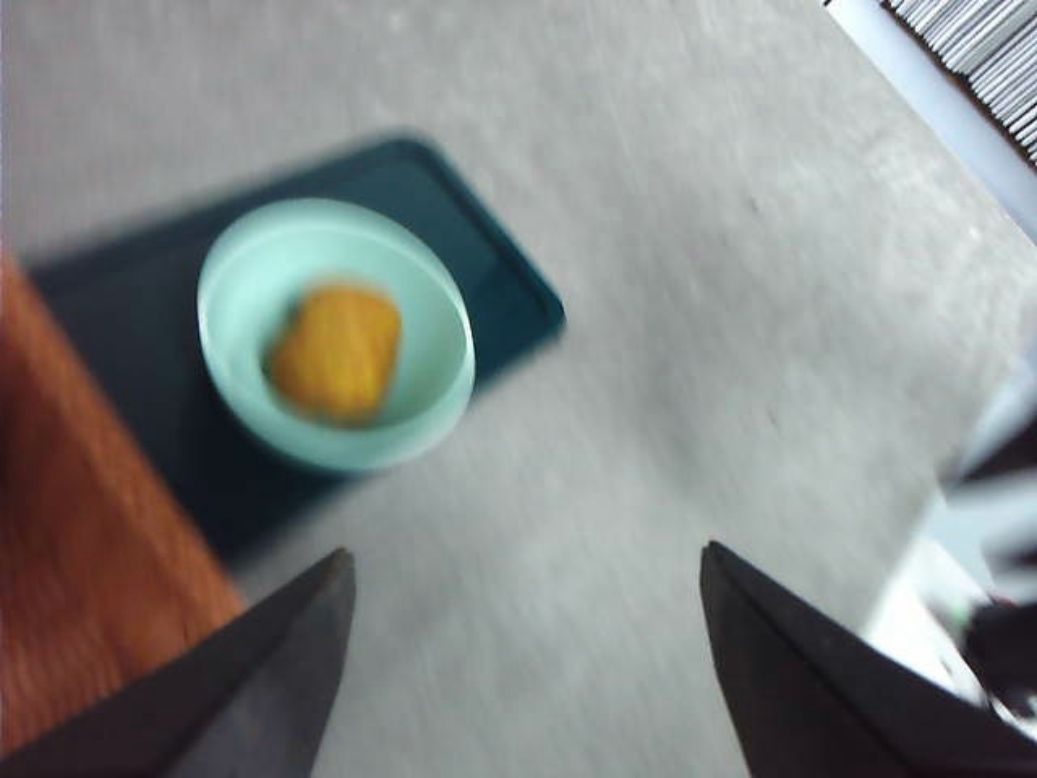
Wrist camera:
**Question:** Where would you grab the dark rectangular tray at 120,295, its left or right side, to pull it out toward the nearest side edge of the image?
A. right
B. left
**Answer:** B.

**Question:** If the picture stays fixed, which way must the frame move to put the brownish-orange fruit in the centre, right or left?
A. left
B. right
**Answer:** A.

